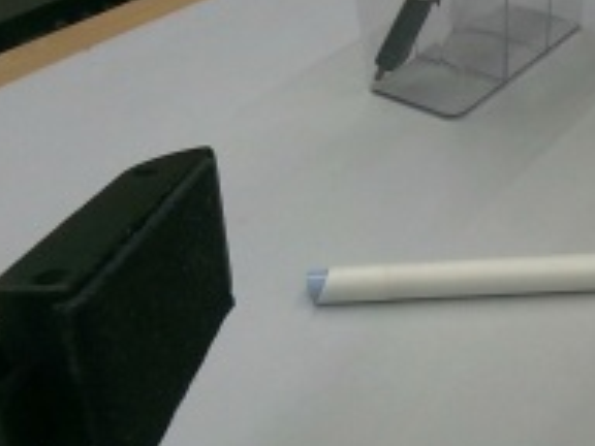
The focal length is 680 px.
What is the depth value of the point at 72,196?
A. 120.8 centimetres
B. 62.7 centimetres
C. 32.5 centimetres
C
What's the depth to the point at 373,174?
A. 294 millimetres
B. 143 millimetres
A
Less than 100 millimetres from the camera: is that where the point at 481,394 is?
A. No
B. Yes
A
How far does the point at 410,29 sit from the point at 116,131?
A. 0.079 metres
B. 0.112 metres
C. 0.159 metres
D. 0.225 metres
C
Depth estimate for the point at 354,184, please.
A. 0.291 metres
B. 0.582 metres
A
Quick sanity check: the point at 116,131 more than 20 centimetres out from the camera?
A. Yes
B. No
A
